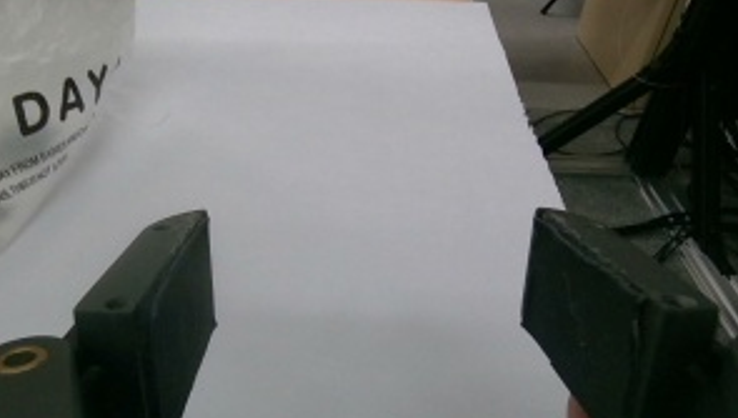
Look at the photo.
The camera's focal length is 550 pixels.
[request] Camera-to-surface at (276, 206) range?
[reply] approximately 8.3 inches
[request] At what distance from the camera does the surface at (263, 219) appear?
[reply] approximately 8.0 inches
[request] What is the true 3D distance from the surface at (96, 271) to the surface at (276, 206)?
[reply] approximately 2.7 inches
[request] Is the surface at (384, 53) in excess of 31 inches from the lens?
[reply] no
[request] Give the depth of the surface at (586, 78) relative to the camera.
[reply] approximately 70.4 inches
[request] I want to know how far the surface at (641, 151) is from the camera.
[reply] approximately 53.9 inches
[request] Could you work out the distance between the surface at (586, 78) and the surface at (263, 219)?
[reply] approximately 70.7 inches
